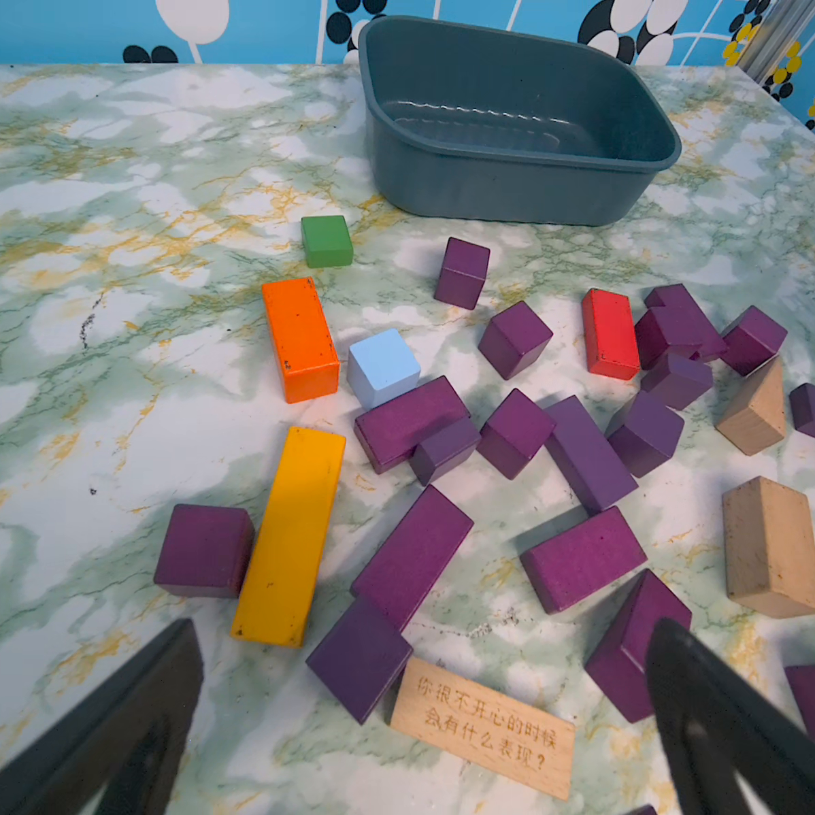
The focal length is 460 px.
* **the green cube located at [326, 239] up/down offset (gripper frame):** 0.030 meters up
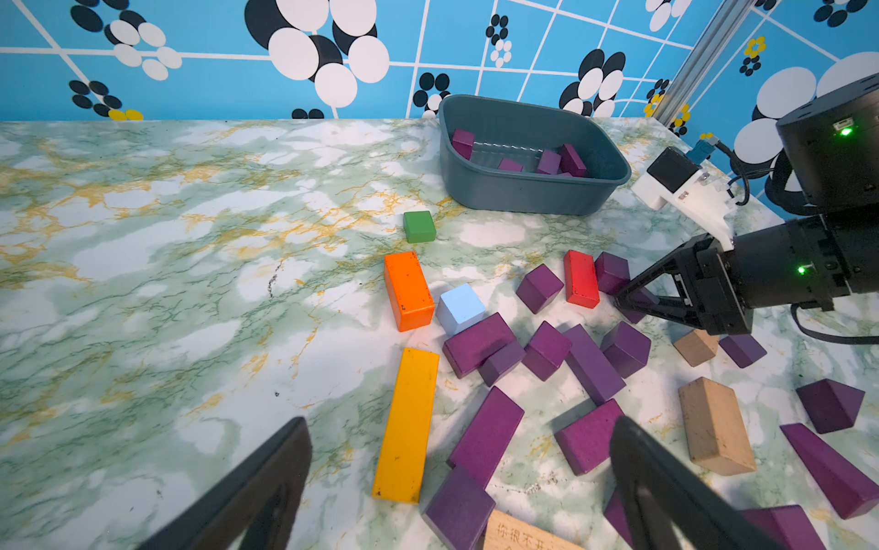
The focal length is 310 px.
* **the purple cube located at [477, 453] up/down offset (gripper frame):** 0.119 meters down
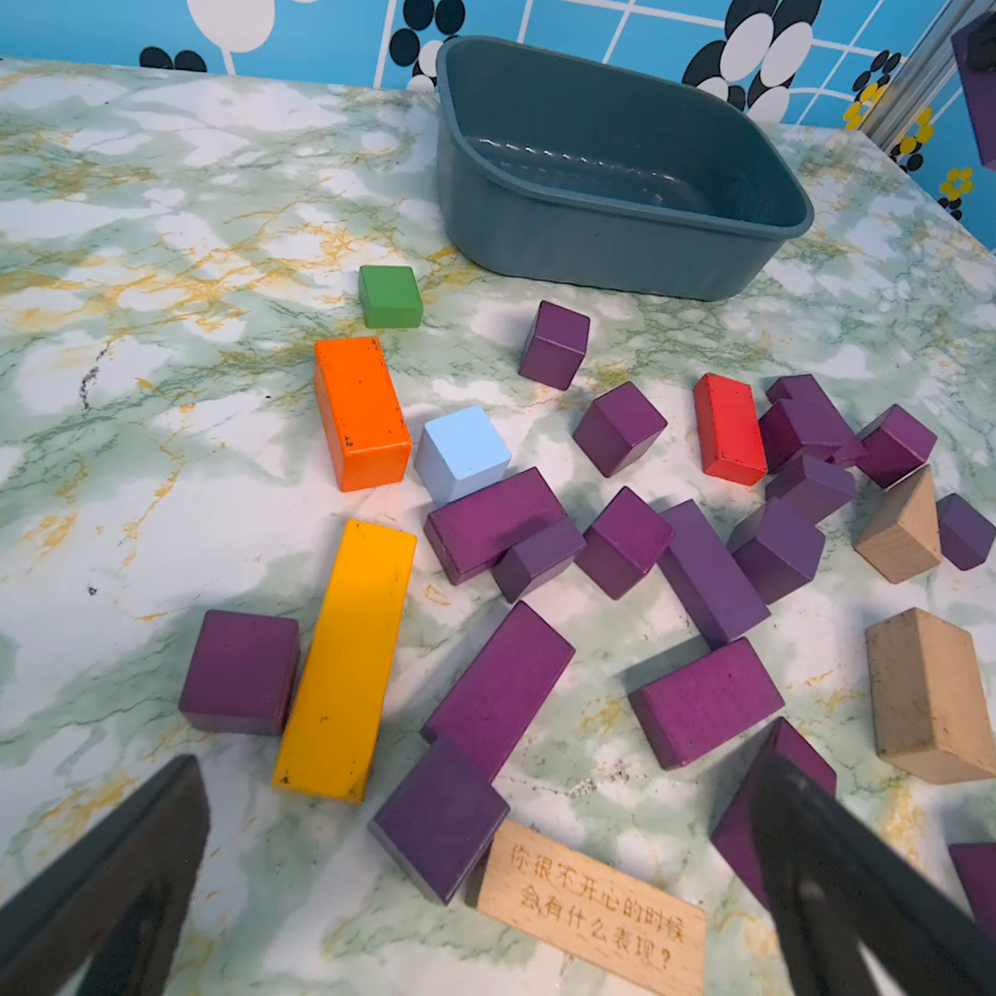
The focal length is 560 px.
* **the green cube located at [388, 288] up/down offset (gripper frame):** 0.033 meters up
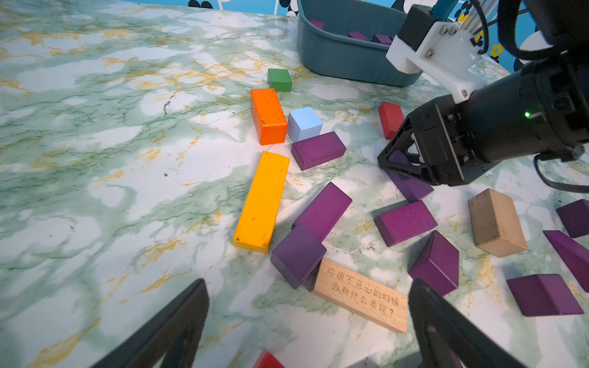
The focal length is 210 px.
* **the purple cube located at [543, 295] up/down offset (gripper frame):** 0.087 meters down
